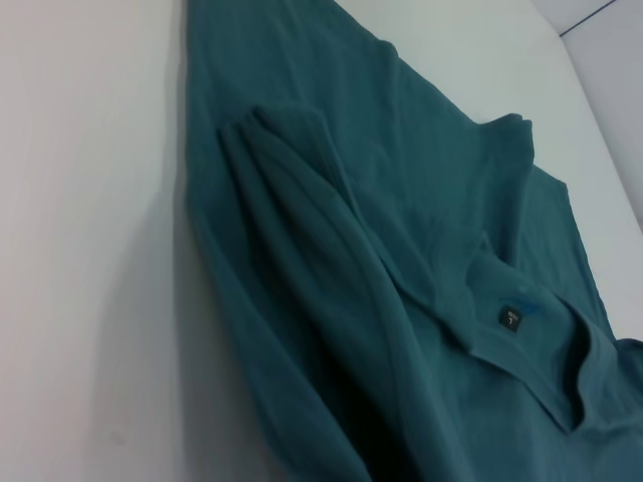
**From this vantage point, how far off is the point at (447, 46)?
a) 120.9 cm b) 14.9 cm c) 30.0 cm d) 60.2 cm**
d

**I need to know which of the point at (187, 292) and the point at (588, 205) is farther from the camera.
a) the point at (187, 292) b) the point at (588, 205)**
b

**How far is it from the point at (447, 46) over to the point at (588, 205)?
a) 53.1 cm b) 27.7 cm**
b

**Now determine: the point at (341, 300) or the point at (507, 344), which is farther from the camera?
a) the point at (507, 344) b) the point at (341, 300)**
a

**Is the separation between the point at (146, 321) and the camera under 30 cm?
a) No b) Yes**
b

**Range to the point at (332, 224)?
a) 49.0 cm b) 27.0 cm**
b

